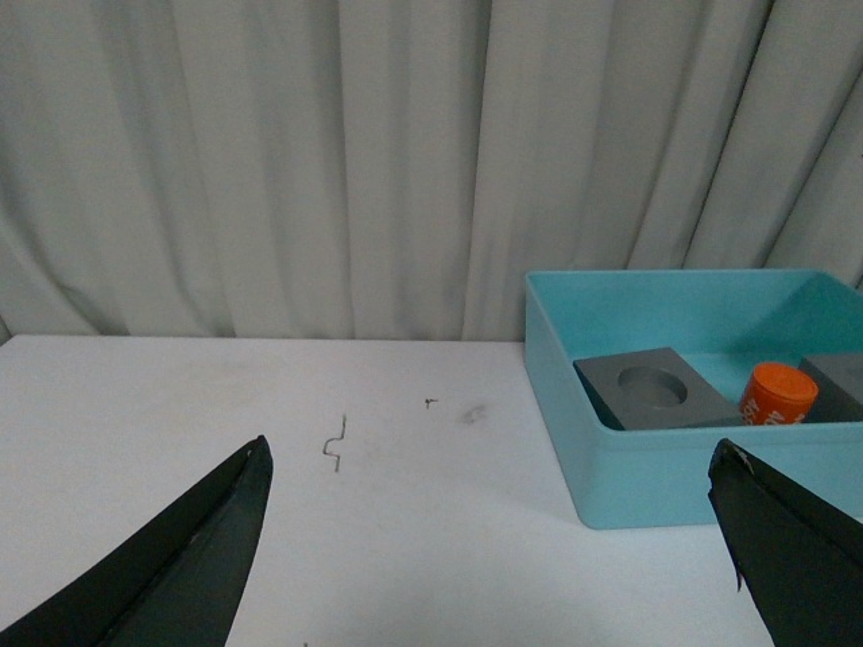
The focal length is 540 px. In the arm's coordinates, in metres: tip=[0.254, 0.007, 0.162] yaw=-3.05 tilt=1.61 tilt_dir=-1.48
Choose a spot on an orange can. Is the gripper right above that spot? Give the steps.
Orange can: pixel (780, 394)
Going straight down, the gripper lands: below the image
Error right in the image: about 0.258 m
Error up in the image: about 0.250 m
Image right, in the arm's axes = (cos(yaw), sin(yaw)) = (cos(-3.05), sin(-3.05)) = (-0.996, -0.091)
Image up, in the arm's axes = (-sin(yaw), cos(yaw)) = (0.091, -0.996)
Move = error right * image right + error up * image up = 0.258 * (-0.996, -0.091) + 0.250 * (0.091, -0.996) = (-0.234, -0.272) m
Target = tip + move = (0.254, 0.007) + (-0.234, -0.272) = (0.020, -0.265) m
Length of the move = sqrt((-0.234)^2 + (-0.272)^2) = 0.359 m
Lined up (within 0.02 m)? 0.359 >= 0.02, so no
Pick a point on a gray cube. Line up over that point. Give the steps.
Gray cube: pixel (645, 390)
Going straight down, the gripper lands: below the image
Error right in the image: about 0.167 m
Error up in the image: about 0.273 m
Image right, in the arm's axes = (cos(yaw), sin(yaw)) = (cos(-3.05), sin(-3.05)) = (-0.996, -0.091)
Image up, in the arm's axes = (-sin(yaw), cos(yaw)) = (0.091, -0.996)
Move = error right * image right + error up * image up = 0.167 * (-0.996, -0.091) + 0.273 * (0.091, -0.996) = (-0.141, -0.287) m
Target = tip + move = (0.254, 0.007) + (-0.141, -0.287) = (0.113, -0.280) m
Length of the move = sqrt((-0.141)^2 + (-0.287)^2) = 0.320 m
Already lined up (within 0.02 m)? 0.320 >= 0.02, so no
